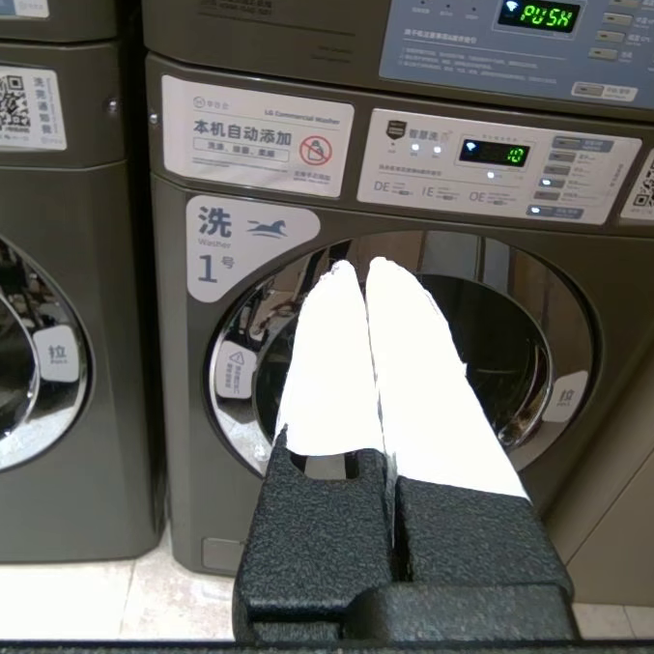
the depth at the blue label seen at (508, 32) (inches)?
about 22.1 in
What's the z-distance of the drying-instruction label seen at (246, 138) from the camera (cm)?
about 63.7 cm
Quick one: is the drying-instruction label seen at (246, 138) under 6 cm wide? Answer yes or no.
no
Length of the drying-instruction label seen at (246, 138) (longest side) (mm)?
about 189 mm
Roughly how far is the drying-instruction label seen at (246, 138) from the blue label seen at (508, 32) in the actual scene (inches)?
about 10.4 in
